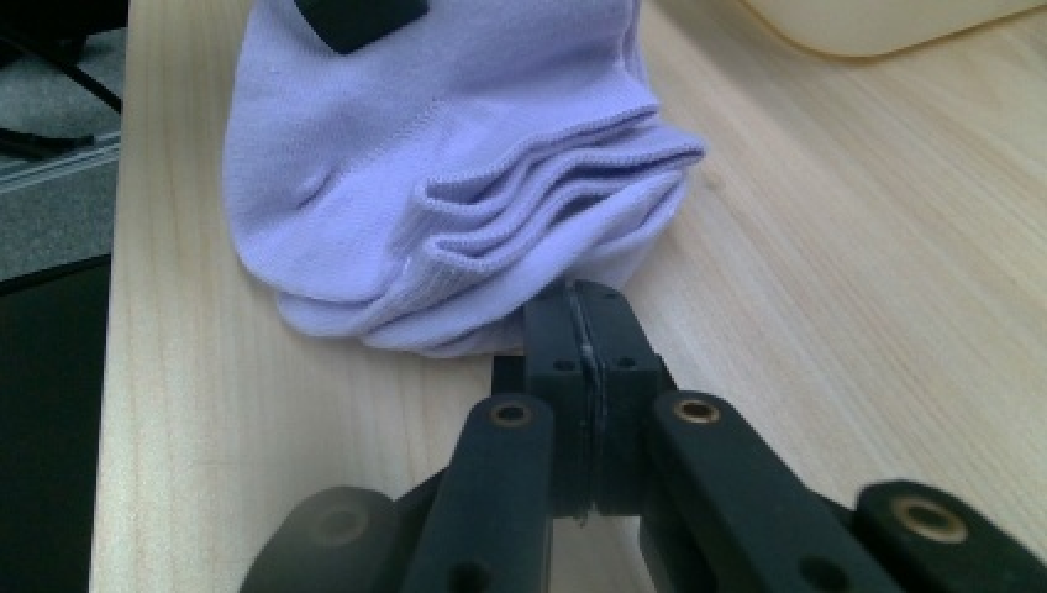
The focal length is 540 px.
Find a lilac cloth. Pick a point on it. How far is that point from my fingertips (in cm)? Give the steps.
Where the fingertips would meet: at (564, 337), depth ≈ 11.2 cm
Lilac cloth: at (455, 159), depth ≈ 11.1 cm
Ahead = object depth − fingertip depth = 11.1 − 11.2 = -0.1 cm
Right of the fingertips ≈ -2.3 cm
Down from the fingertips ≈ -3.7 cm
Distance = √(ahead² + right² + down²) = √((-0.1)² + (-2.3)² + (-3.7)²) = 4.4 cm
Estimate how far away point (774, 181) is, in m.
0.14
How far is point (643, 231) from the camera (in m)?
0.10
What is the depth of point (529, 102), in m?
0.11
